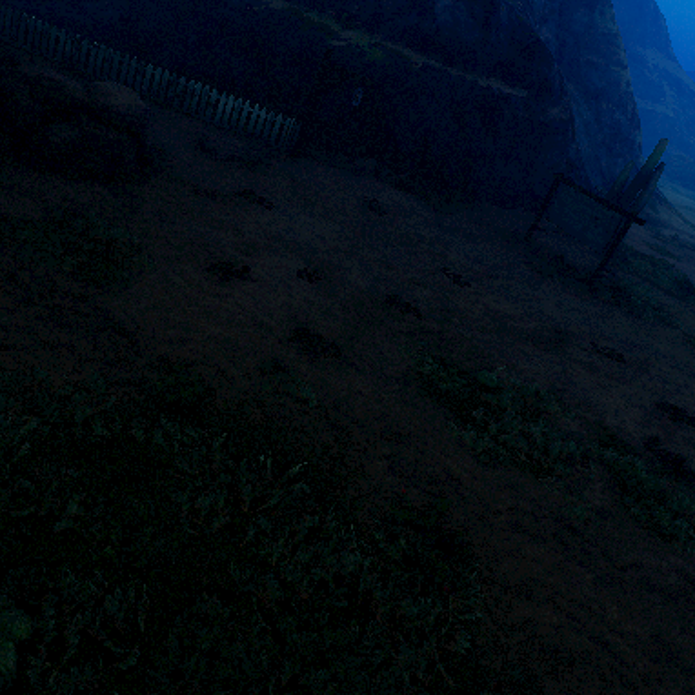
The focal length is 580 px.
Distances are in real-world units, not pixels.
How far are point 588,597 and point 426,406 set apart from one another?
2.70m

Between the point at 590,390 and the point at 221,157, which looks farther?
the point at 221,157

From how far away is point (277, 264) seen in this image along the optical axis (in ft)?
32.1

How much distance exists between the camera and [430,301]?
36.1 ft

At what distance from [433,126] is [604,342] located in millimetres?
9611

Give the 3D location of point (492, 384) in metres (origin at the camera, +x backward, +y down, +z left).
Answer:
(-8.79, 0.48, -2.06)

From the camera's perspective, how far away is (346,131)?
58.0ft

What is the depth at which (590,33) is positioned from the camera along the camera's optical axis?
3642cm

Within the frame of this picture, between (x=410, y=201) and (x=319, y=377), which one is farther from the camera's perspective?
(x=410, y=201)

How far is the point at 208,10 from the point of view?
17.9m

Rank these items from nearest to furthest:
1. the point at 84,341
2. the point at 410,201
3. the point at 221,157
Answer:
the point at 84,341 < the point at 221,157 < the point at 410,201

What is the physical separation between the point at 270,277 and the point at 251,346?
6.97 feet

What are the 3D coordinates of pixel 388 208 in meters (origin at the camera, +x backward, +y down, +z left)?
(-15.24, -3.76, -1.05)

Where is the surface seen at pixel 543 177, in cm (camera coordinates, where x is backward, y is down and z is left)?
(-2209, -656, -736)

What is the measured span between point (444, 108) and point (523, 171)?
4.42 m

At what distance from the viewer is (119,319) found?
6.83 m

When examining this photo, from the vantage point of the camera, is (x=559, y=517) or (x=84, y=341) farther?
(x=559, y=517)

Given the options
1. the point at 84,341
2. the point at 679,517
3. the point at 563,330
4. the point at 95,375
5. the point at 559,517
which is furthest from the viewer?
the point at 563,330

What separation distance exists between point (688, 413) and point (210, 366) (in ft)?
28.8

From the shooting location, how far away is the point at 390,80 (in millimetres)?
18268

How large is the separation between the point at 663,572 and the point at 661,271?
1701cm

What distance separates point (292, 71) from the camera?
17606 millimetres

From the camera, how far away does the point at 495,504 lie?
6.75m
